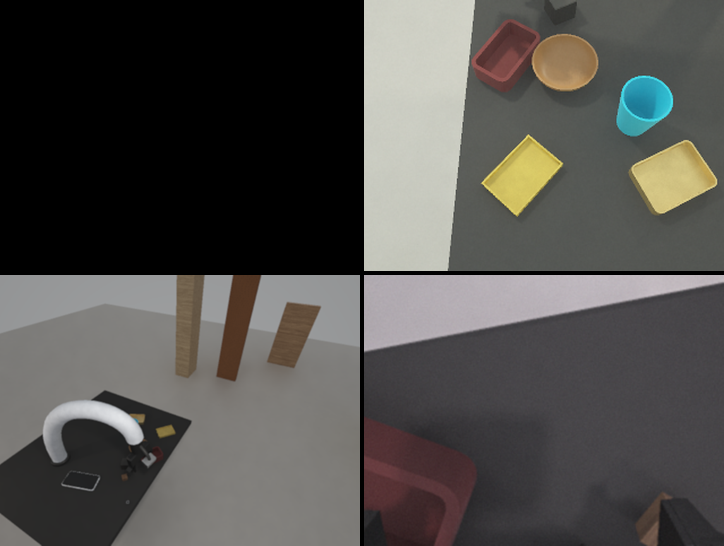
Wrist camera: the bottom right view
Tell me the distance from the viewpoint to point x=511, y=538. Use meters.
approx. 0.207 meters

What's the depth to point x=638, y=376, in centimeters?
approx. 17.3 centimeters

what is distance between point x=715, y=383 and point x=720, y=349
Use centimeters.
approx. 1.7 centimeters

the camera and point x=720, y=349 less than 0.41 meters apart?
yes

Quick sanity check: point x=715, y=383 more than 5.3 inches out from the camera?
yes

